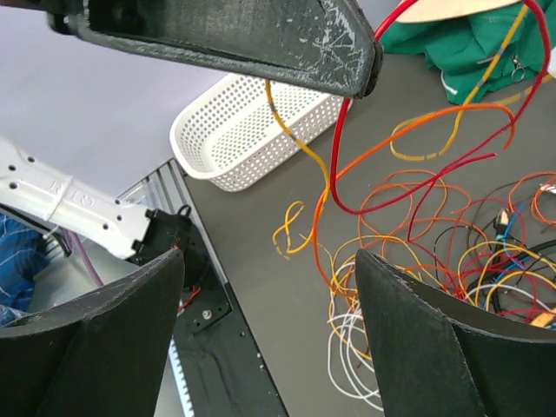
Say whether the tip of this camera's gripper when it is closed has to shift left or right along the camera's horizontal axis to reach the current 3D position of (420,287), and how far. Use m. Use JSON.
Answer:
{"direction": "right", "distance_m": 0.046}

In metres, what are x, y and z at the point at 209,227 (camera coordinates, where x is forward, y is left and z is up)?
(0.618, 0.123, -0.028)

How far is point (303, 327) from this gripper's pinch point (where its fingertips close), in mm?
337

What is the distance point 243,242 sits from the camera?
0.568m

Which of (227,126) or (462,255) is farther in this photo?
(227,126)

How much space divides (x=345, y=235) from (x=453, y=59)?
311 millimetres

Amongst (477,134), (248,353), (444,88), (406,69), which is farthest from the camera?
(406,69)

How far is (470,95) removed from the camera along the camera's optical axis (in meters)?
0.520

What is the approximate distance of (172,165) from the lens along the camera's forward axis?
2.482 feet

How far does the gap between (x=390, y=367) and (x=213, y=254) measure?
50.0 centimetres

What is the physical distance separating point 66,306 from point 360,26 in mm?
100

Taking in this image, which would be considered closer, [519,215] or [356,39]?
[356,39]

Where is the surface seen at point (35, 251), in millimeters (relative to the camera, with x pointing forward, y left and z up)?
(733, 529, -87)

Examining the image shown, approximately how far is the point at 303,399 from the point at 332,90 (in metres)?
0.415

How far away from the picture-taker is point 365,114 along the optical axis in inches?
23.98

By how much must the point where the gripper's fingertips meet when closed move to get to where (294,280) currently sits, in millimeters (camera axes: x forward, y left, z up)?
(348, -27, -80)

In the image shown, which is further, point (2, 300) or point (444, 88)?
point (2, 300)

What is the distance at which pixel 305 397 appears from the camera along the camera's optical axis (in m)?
0.410

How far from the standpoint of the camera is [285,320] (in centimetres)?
47.1

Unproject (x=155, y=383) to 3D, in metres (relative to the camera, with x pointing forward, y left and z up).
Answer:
(0.111, 0.040, -0.056)

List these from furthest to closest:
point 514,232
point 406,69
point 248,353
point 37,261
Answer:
1. point 37,261
2. point 406,69
3. point 248,353
4. point 514,232

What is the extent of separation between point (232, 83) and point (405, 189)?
417mm

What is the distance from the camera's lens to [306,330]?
45.2 centimetres

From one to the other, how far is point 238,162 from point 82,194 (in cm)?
23.1

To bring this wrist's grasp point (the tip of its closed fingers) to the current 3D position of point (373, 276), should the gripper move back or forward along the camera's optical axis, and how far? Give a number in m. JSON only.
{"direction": "back", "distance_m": 0.026}

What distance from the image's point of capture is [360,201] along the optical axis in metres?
0.522

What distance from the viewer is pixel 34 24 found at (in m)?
0.513
